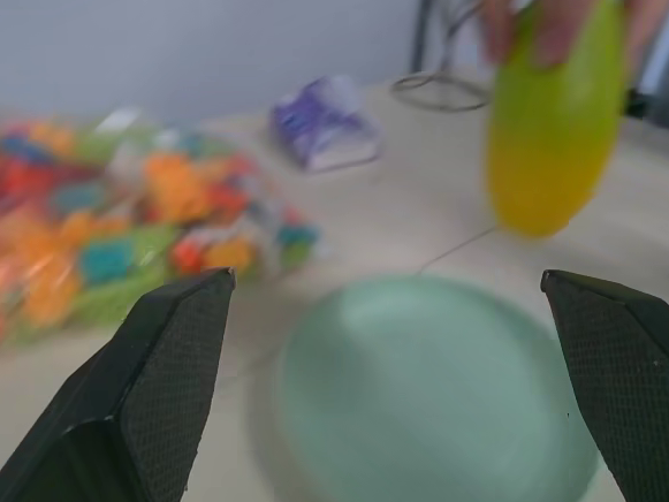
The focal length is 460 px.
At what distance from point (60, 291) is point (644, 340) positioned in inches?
12.52

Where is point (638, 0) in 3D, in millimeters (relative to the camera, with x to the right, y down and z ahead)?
(110, -91, 158)

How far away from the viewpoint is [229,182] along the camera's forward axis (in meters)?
0.361

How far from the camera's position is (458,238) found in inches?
16.25

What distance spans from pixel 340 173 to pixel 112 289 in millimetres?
279

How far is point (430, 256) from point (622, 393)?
1.052ft

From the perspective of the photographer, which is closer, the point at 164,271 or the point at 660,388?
the point at 660,388

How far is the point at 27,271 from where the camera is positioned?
294 millimetres

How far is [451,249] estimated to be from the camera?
400mm

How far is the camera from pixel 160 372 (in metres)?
0.067

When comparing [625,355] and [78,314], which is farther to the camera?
[78,314]

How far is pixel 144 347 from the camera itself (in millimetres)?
66

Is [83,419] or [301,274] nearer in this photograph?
[83,419]

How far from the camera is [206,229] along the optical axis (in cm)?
32.8

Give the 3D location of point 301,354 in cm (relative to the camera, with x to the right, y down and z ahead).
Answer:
(-2.1, 6.5, 28.7)

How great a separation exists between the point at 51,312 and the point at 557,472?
314 mm

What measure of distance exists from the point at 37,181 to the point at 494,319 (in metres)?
0.353

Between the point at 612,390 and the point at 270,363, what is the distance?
0.806 feet

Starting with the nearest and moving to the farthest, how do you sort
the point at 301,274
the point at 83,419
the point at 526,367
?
the point at 83,419 < the point at 526,367 < the point at 301,274

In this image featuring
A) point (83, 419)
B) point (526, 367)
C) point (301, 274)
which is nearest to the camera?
point (83, 419)

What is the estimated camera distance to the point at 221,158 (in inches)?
15.44

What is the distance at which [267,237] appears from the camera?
33.8cm

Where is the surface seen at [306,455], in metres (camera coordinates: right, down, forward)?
(-0.014, 0.105, 0.232)
